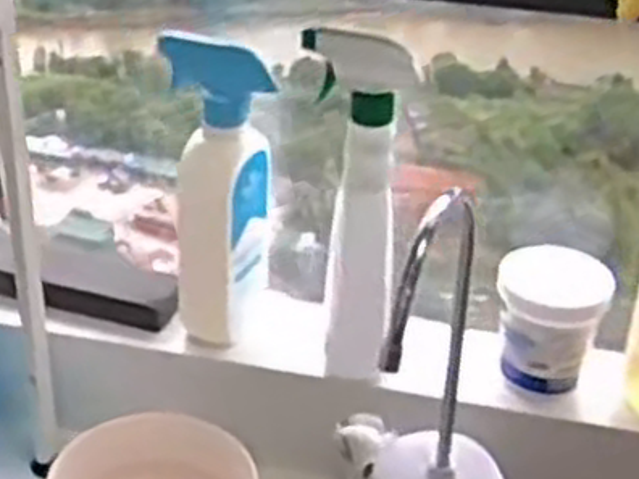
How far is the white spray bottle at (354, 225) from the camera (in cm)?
84.5
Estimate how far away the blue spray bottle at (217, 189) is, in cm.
87.8
